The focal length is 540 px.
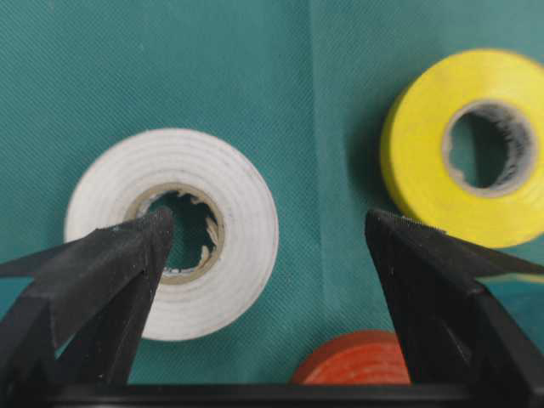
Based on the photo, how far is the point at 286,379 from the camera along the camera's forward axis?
21.5 centimetres

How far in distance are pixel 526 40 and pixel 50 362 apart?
0.712 feet

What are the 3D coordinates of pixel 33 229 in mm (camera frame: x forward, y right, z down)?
(213, -91, 11)

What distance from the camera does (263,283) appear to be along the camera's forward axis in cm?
19.7

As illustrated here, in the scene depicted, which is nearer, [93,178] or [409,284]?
[409,284]

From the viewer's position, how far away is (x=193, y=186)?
7.76 inches

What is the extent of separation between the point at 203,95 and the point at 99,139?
0.148 ft

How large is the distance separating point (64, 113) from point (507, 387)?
0.609 feet

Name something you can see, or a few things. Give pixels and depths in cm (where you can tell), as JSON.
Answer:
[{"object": "white tape", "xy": [174, 232]}, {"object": "yellow tape", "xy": [467, 144], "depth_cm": 22.0}]

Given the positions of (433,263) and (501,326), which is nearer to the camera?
(501,326)

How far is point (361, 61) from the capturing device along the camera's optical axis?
0.720ft

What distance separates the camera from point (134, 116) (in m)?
0.215

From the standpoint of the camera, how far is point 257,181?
0.648 feet

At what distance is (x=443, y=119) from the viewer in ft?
0.663

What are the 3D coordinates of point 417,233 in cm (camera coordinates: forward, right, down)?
(13.4, 3.8, 0.8)

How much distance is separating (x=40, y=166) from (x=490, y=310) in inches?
7.04

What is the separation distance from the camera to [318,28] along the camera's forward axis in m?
0.219

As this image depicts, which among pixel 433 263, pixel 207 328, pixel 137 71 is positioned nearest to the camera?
pixel 433 263
